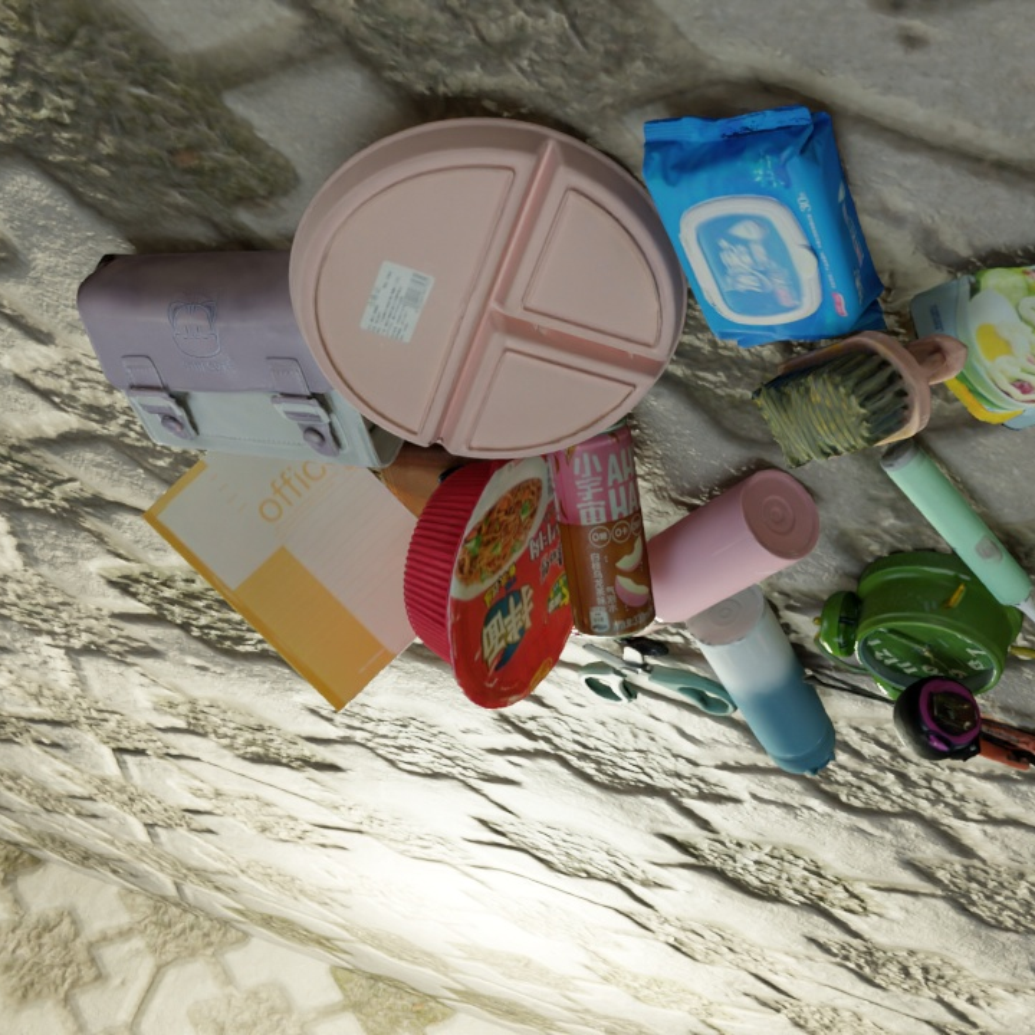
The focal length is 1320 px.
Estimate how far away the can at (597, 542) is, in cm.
88.5
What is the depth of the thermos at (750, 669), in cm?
106.1
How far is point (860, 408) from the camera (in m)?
0.679
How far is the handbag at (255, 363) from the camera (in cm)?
88.2
